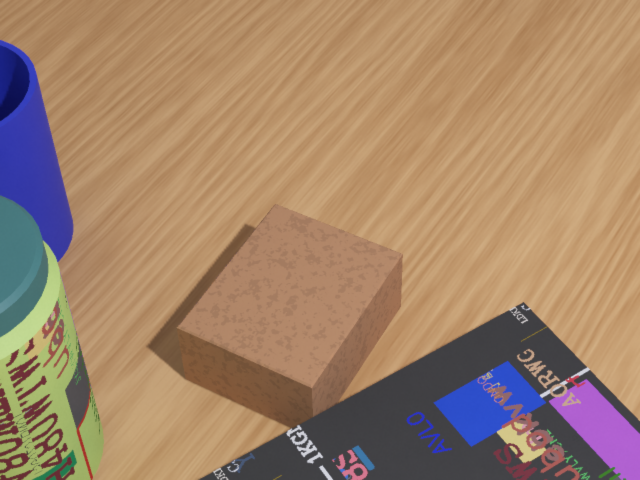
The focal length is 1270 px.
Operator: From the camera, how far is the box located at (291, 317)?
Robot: Close to 54.3 cm.
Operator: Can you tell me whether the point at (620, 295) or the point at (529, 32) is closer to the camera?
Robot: That's the point at (620, 295).
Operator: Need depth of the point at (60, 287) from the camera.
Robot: Close to 46.4 cm.
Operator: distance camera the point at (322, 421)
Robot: 52.4 cm.
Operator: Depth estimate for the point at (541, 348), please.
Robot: Somewhere near 54.7 cm.
